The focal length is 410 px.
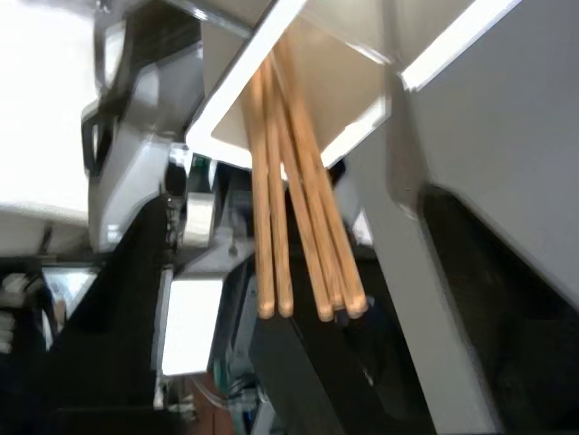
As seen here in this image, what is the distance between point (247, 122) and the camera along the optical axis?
0.20 metres

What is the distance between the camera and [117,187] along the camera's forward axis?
647mm

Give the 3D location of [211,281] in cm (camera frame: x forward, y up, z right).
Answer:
(40.0, -6.3, -7.8)

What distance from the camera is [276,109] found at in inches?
7.94

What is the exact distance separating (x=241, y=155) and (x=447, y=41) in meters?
0.10

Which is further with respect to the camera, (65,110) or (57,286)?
(65,110)

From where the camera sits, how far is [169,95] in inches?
21.58

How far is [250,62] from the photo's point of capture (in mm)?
162

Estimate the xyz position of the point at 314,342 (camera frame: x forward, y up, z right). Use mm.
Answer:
(351, -106, 20)

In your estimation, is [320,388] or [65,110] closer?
[320,388]

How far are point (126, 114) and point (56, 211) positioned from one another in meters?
0.63

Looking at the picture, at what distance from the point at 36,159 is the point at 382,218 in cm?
93.0

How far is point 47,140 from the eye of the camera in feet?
2.94

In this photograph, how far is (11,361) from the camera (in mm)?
309

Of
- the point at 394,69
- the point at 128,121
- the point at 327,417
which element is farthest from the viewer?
the point at 128,121

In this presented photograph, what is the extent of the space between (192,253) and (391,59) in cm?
29.1

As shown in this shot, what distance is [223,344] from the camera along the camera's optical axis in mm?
448

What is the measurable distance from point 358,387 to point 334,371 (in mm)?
22

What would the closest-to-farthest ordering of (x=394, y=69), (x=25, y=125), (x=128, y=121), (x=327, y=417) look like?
(x=394, y=69), (x=327, y=417), (x=128, y=121), (x=25, y=125)

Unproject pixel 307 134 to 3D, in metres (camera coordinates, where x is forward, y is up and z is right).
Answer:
(0.197, 0.039, 0.008)

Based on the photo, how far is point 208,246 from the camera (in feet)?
1.42

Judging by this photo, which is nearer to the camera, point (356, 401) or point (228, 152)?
point (228, 152)

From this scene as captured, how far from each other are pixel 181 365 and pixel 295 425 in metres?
0.16
